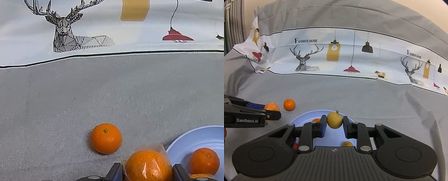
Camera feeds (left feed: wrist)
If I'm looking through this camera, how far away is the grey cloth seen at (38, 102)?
31.6 cm

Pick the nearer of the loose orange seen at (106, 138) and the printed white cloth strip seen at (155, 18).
the loose orange

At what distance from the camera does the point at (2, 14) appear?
42.9 cm

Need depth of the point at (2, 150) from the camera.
25.1 cm

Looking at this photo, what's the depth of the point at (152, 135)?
28.9 cm

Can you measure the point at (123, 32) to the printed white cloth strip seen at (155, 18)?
8.7 cm

